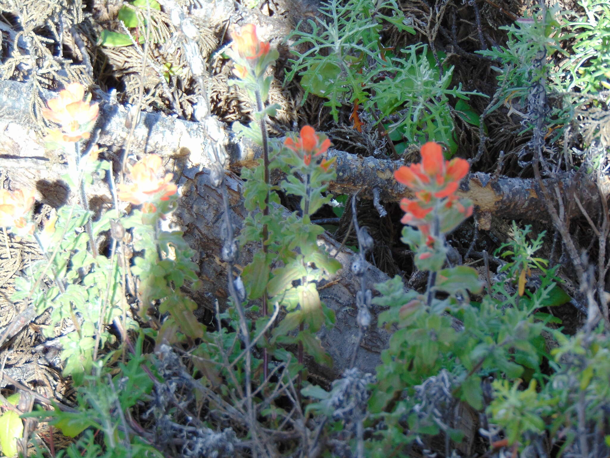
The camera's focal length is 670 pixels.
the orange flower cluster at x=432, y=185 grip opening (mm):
49
